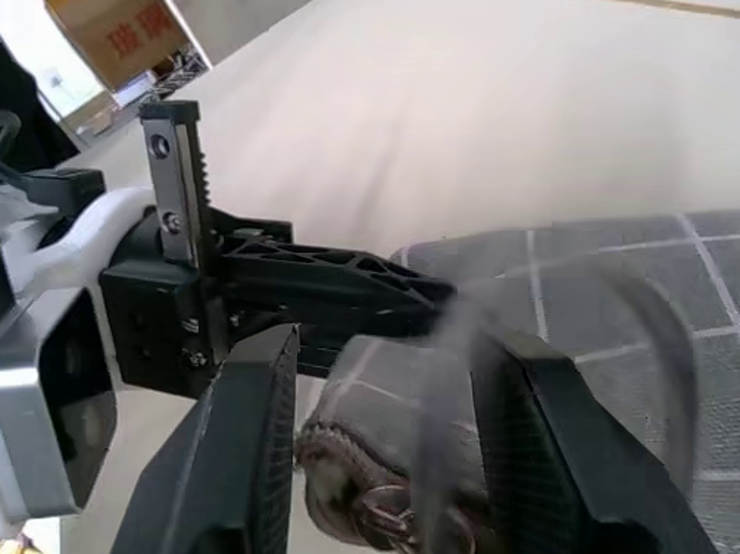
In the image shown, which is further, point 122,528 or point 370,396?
point 370,396

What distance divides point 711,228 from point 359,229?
0.16 metres

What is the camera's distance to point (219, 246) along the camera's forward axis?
0.16 m

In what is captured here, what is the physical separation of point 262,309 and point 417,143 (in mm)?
194

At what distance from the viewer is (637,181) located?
229mm

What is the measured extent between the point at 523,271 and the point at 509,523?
122mm

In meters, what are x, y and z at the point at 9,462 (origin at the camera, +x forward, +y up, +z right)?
(0.104, -0.034, -0.067)

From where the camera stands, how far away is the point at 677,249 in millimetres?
174

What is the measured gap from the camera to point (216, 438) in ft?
0.21

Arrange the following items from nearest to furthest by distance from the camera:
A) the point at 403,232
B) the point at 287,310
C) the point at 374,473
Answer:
1. the point at 374,473
2. the point at 287,310
3. the point at 403,232

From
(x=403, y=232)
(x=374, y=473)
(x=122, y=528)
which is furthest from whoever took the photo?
(x=403, y=232)

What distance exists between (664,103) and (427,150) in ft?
0.37

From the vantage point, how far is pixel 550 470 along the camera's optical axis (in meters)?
0.06

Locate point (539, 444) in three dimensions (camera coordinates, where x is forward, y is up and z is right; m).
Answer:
(0.068, -0.020, 0.020)

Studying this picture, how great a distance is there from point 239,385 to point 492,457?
0.04 meters

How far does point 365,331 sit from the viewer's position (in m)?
0.15

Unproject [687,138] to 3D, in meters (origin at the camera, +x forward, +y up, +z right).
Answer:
(0.234, 0.055, 0.126)

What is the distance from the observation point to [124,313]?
0.15m

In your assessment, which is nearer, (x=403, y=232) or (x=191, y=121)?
(x=191, y=121)

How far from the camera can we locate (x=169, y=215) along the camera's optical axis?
5.67 inches

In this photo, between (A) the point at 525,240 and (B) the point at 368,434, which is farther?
(A) the point at 525,240

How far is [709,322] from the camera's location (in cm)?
15.0

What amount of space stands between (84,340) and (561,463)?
11.3 cm
